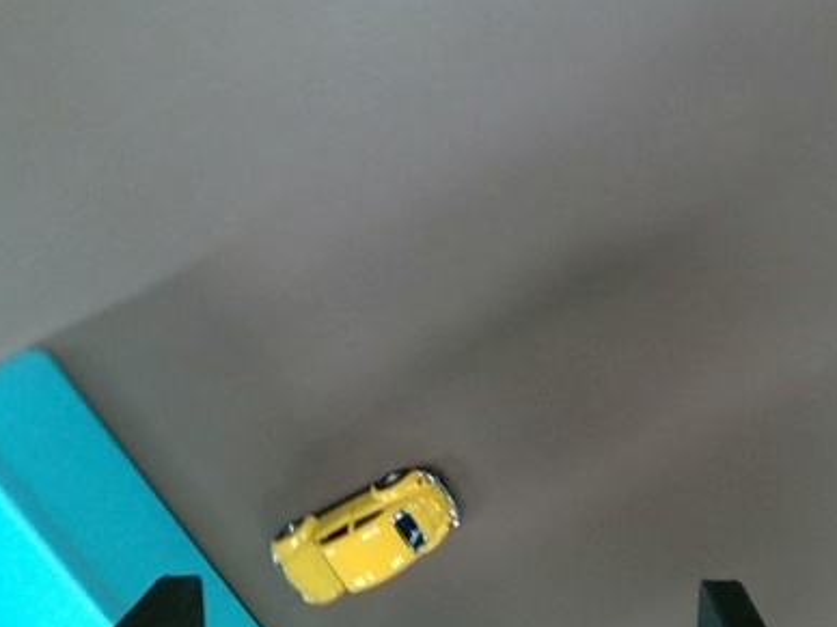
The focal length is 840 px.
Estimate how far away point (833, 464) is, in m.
0.485
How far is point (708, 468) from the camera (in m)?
0.484
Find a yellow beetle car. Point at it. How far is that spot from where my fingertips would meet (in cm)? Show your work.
Where the fingertips would meet: at (454, 594), depth: about 16.4 cm
Yellow beetle car: at (350, 548), depth: about 46.3 cm
Ahead = object depth - fingertip depth = 46.3 - 16.4 = 29.9 cm
Right of the fingertips: about -7.7 cm
Down from the fingertips: about 8.8 cm
Distance = sqrt(ahead^2 + right^2 + down^2) = sqrt(29.9^2 + (-7.7)^2 + 8.8^2) = 32.1 cm
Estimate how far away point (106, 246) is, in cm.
44.5
